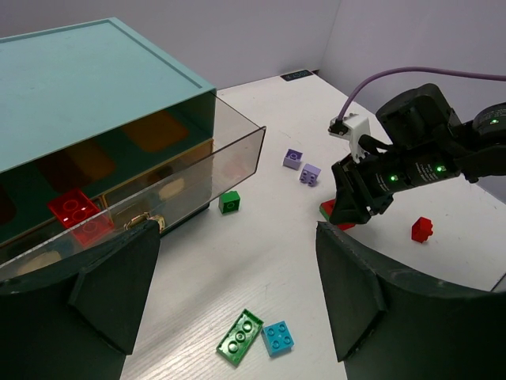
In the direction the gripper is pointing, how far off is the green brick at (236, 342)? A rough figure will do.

0.02 m

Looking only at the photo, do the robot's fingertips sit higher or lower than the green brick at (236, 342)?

higher

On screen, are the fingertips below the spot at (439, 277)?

no

